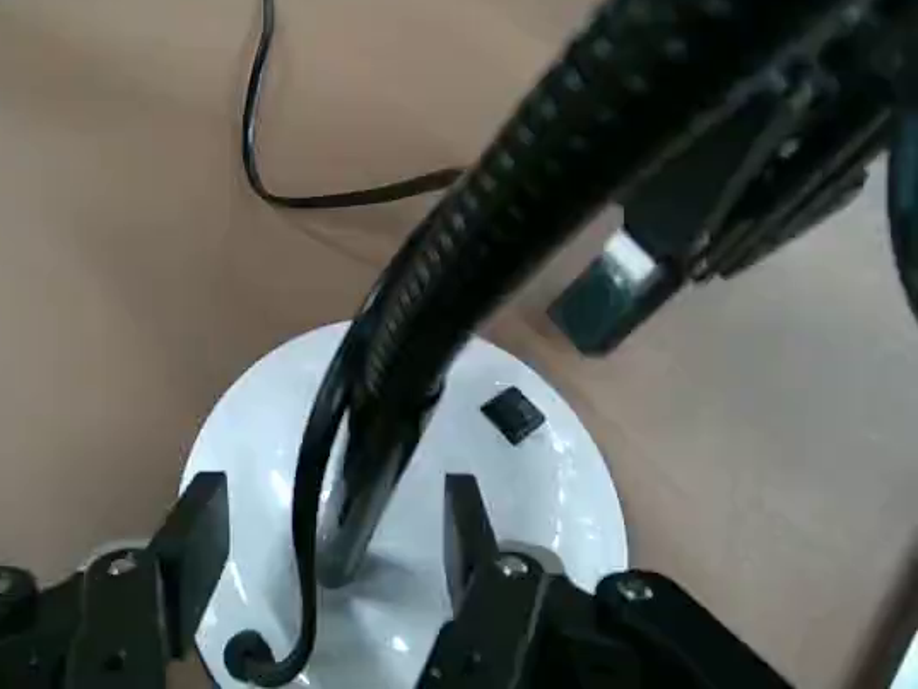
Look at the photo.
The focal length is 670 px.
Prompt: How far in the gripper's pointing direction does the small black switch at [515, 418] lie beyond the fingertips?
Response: 0.065 metres

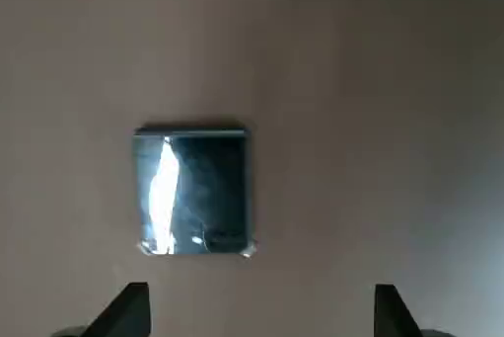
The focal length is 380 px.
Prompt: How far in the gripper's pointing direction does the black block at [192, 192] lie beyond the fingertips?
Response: 0.097 metres

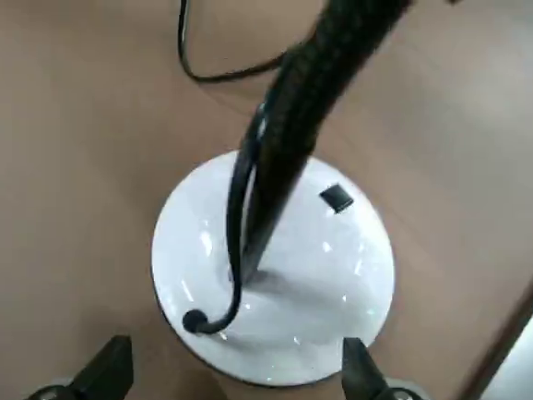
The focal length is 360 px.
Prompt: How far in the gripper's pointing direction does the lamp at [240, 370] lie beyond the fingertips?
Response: 0.017 metres

